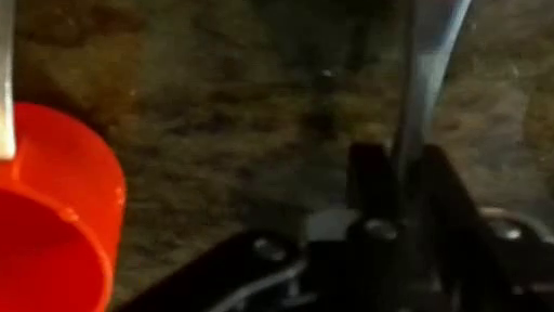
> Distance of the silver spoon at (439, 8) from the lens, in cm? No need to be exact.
14cm
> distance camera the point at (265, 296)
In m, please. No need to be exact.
0.11m
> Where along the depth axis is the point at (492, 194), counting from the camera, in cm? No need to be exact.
23cm
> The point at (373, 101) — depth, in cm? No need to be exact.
19cm
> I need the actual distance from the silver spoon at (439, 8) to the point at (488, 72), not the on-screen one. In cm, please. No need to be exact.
5cm
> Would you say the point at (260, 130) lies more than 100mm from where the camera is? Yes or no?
Yes
